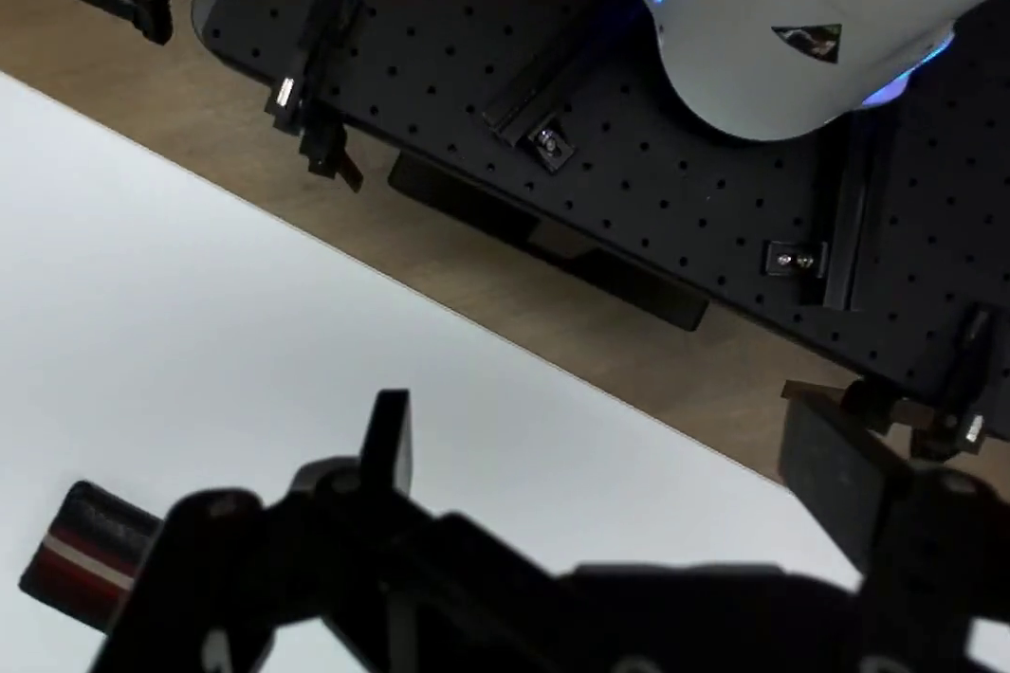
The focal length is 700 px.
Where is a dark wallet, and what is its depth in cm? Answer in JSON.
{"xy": [83, 559], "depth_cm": 50.3}
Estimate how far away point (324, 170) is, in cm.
55.5
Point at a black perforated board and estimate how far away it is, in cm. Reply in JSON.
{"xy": [714, 204], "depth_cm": 48.7}
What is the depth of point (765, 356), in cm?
135.4
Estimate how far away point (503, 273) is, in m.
1.332
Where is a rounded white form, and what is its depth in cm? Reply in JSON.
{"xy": [771, 72], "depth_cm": 37.7}
